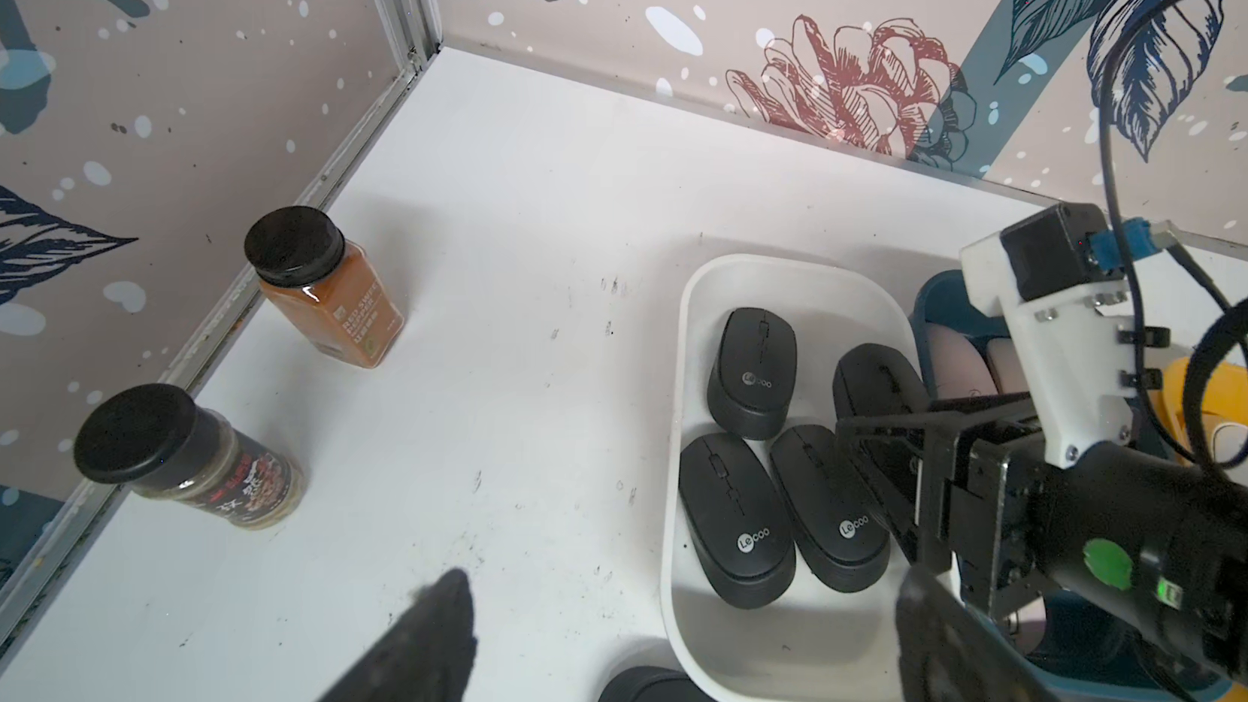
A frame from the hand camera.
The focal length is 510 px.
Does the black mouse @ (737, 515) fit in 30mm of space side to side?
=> No.
